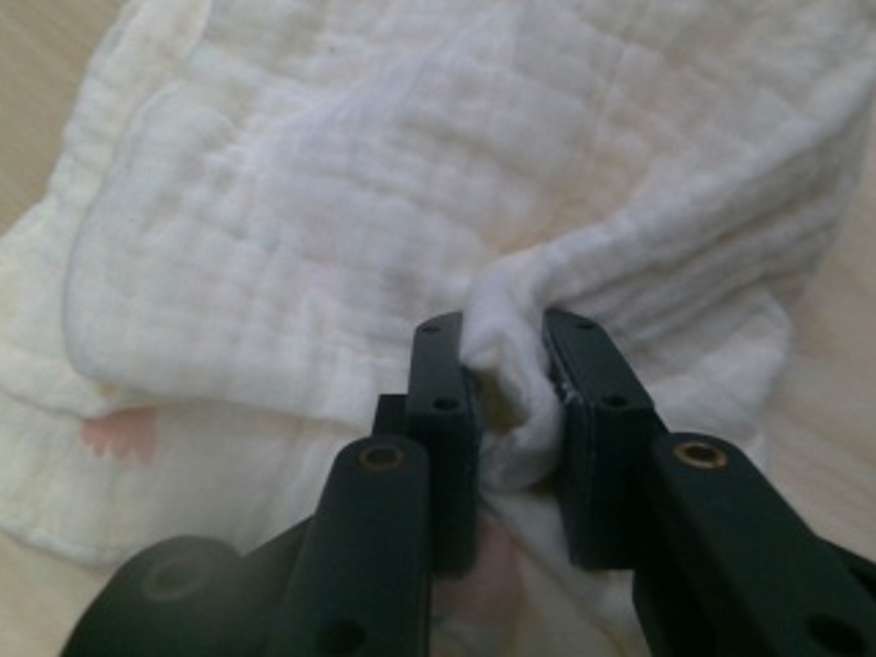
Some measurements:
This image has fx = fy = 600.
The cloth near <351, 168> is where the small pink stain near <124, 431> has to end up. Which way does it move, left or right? Right
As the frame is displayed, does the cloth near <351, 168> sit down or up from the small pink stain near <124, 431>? Up
